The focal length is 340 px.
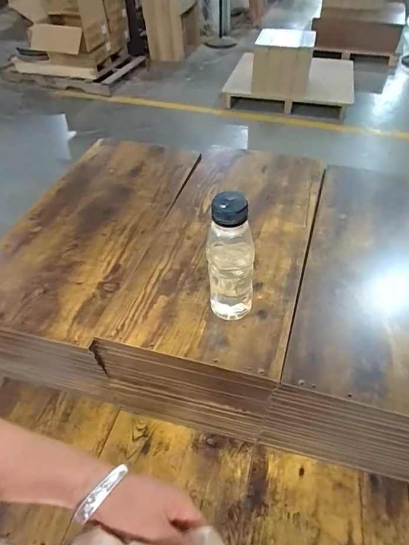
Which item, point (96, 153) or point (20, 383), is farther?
point (96, 153)

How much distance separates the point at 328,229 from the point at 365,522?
524 millimetres

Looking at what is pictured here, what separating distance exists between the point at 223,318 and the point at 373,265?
0.963 ft

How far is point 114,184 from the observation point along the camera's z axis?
81.9 cm

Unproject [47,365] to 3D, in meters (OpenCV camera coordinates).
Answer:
(-0.289, 0.172, 0.637)

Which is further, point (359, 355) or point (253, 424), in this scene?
point (253, 424)

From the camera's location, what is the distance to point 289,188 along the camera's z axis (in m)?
0.744

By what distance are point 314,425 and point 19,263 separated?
0.576 meters

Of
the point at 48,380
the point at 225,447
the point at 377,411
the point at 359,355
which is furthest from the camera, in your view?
the point at 48,380

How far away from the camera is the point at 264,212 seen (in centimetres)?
69.2

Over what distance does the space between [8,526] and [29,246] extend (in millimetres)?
479

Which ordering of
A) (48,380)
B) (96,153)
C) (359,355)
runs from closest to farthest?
(359,355) < (48,380) < (96,153)

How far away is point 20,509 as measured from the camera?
1.825 ft

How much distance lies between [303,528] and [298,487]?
0.061 metres

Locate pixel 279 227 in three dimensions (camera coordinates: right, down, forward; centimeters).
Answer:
(14.2, -8.3, 65.3)

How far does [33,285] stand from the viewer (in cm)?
59.7

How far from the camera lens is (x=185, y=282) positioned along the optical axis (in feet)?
1.864

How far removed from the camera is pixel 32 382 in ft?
2.418

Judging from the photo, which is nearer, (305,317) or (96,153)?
(305,317)

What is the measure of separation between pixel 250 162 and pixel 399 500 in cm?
73.1

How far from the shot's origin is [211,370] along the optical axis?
1.542ft

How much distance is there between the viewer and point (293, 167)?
0.803 metres

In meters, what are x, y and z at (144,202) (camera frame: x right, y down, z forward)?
(-0.124, -0.143, 0.747)
